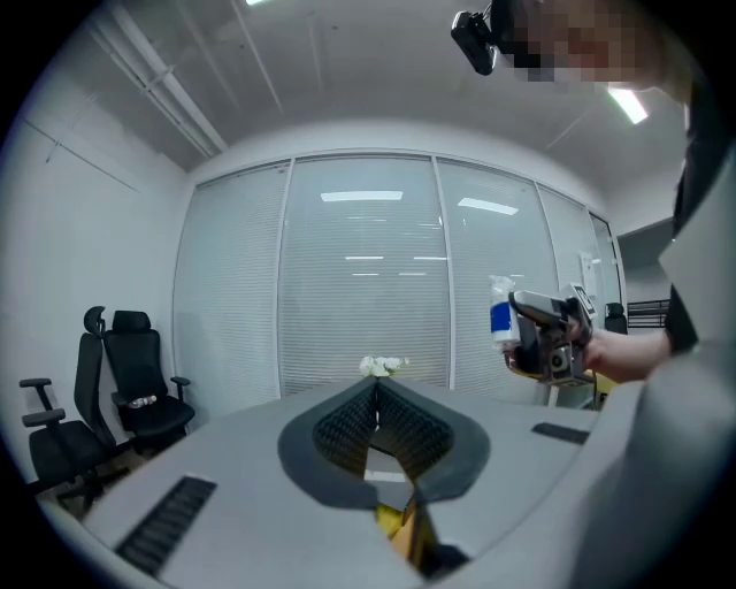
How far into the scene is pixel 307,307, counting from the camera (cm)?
123.5 cm from the camera.
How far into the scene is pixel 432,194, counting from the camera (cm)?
144.3 cm from the camera.
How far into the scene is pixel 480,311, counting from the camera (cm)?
130.8 cm from the camera.
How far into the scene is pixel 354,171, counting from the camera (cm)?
143.1 cm from the camera.
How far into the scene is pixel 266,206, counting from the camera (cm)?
133.5 cm from the camera.
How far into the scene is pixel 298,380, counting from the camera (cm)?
115.3 cm from the camera.
